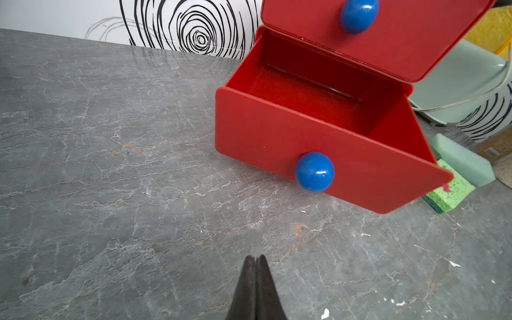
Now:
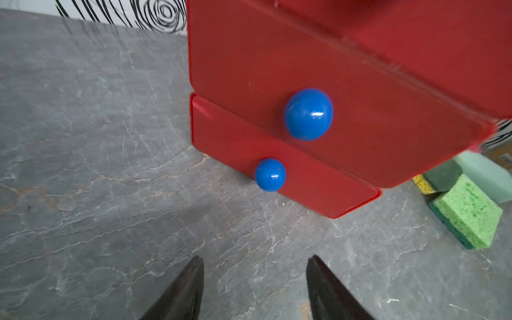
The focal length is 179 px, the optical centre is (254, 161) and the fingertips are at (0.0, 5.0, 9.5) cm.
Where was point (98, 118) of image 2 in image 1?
[161, 107]
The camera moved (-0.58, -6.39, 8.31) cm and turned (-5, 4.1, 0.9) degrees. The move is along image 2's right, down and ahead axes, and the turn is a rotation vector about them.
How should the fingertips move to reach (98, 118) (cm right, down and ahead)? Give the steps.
Match in image 1: (161, 107)
Lens distortion: small
Corrected for the turn = (161, 107) rotated by (5, -4.1, -0.9) degrees = (140, 88)
Disparity in x = 140 − 98 = 42 px
Pixels from centre = 140 − 254 = -114 px
Depth = (focal length × move right − pixels from centre × move ahead) ÷ disparity = (179 × (-0.58) − (-114) × 8.31) ÷ 42 = (-103.82 − (-947.34)) ÷ 42 = 843.52 ÷ 42 = 20.1 cm
Right of the camera ≈ -17.5 cm
Down from the camera ≈ -4.5 cm
Offset = (right, down, depth) − fingertips = (-17.5, -4.5, 20.1) − (0.0, 5.0, 9.5) = (-17.5, -9.5, 10.6) cm
Would closing now pinch that exact spot? no
